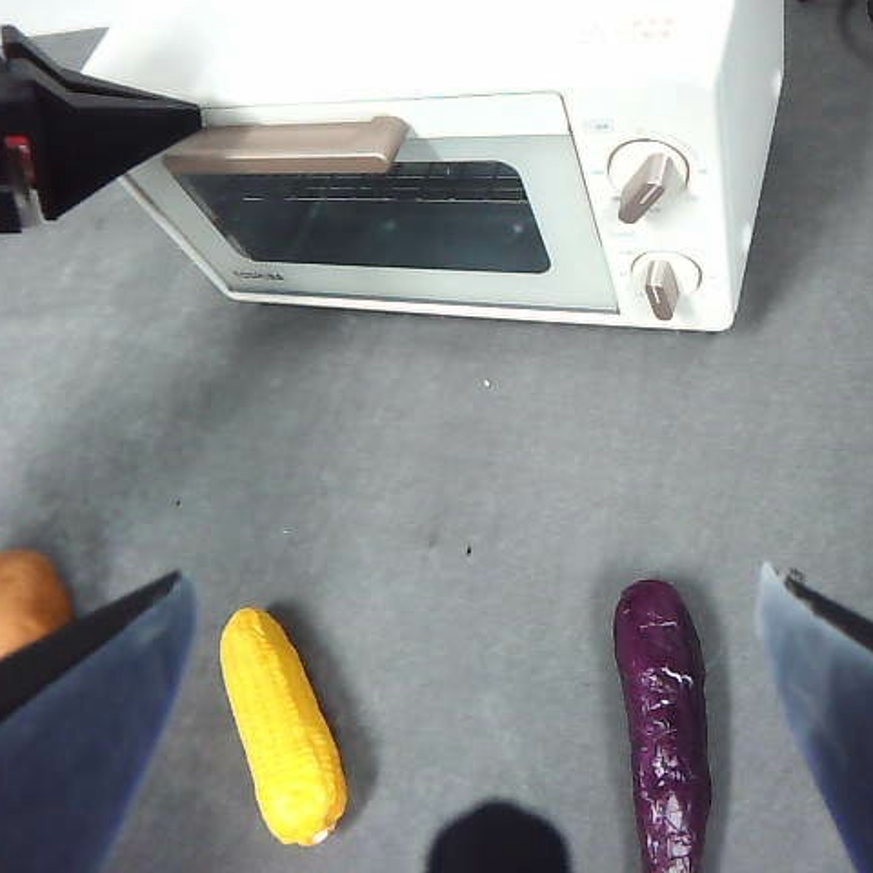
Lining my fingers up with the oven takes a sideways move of 3 mm to the right.
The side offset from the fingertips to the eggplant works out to 81 mm to the right.
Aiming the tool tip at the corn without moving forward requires 103 mm to the left and 215 mm down.
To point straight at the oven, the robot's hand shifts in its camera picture up.
